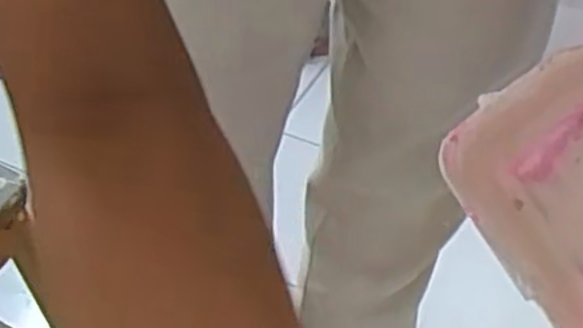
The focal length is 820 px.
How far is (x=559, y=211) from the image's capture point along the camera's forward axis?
527mm

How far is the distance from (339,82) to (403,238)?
18.0 centimetres

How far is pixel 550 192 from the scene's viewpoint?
20.83 inches

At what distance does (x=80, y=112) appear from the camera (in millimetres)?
270

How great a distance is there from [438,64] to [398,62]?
0.032 metres

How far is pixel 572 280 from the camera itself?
517 mm

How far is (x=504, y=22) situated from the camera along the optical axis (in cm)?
62.0

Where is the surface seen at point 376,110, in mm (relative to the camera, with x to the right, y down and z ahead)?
(68, -43, 682)

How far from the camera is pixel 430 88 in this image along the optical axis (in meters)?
0.652

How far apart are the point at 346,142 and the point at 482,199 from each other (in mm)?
242

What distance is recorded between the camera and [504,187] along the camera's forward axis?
0.535m

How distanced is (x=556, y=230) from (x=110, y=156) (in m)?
0.342

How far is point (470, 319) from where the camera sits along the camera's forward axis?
1.216 metres

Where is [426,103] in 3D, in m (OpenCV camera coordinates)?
(0.104, -0.046, 0.657)

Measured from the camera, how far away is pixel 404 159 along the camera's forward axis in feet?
2.311

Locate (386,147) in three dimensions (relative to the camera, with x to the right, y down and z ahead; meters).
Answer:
(0.077, -0.013, 0.692)

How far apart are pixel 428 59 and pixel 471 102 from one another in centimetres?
4.7
